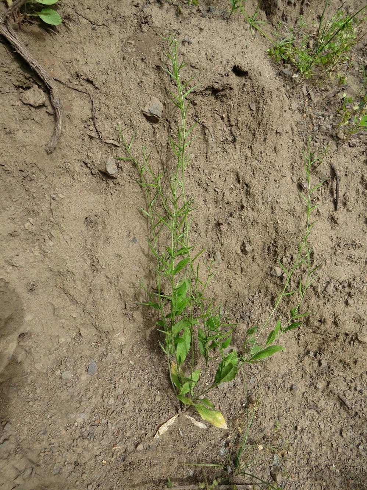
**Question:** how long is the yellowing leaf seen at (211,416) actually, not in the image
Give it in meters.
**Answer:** 0.043 meters

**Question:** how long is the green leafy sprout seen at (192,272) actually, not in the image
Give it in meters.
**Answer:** 0.460 meters

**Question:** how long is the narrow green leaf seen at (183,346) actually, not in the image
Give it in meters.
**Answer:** 0.043 meters

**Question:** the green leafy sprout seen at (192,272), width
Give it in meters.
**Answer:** 0.199 meters

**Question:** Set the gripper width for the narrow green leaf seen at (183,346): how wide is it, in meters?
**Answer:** 0.014 meters

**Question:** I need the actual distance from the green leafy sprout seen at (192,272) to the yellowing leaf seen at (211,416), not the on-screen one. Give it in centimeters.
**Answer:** 16.2 centimeters

